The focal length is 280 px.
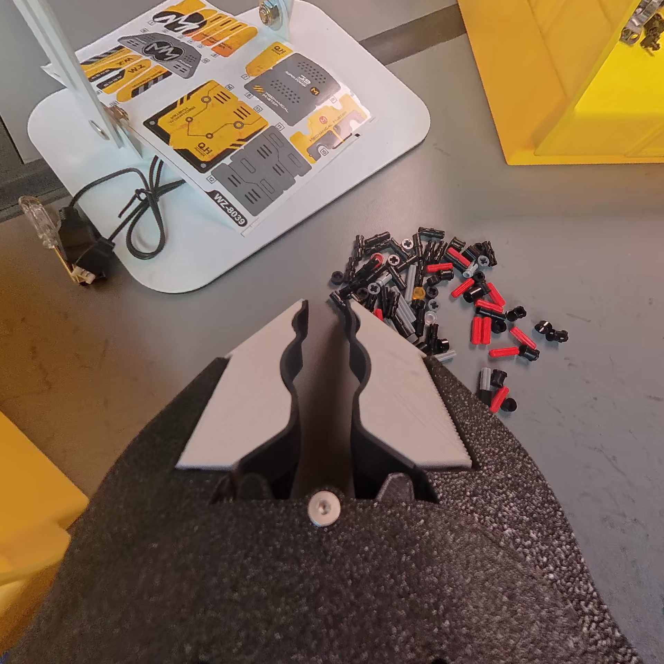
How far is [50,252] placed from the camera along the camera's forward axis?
0.156m

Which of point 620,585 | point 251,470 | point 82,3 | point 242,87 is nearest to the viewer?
point 251,470

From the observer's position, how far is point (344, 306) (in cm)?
15.8

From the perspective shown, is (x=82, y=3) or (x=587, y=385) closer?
(x=587, y=385)

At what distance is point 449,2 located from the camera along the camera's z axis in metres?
0.239

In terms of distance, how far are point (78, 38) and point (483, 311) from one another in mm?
334

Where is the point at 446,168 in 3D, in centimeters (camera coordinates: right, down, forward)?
(7.9, -11.4, 19.3)

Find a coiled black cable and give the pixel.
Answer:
(144, 215)

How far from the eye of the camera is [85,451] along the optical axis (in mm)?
133

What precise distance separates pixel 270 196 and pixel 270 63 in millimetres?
100

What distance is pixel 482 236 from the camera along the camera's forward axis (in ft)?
0.596

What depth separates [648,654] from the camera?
129mm

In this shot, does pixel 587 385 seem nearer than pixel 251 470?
No

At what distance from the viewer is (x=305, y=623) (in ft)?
0.130

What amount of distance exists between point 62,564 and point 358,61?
308mm

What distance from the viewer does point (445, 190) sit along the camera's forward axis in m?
0.189

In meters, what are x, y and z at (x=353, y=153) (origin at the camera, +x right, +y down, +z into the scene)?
(0.015, -0.119, 0.185)

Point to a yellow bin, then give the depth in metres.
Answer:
(556, 79), 0.148 metres

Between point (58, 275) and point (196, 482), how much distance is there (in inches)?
6.52

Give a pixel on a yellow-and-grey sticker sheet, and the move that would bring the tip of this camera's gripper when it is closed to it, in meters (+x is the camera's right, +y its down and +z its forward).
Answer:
(233,126), offset (-0.061, -0.112, 0.019)
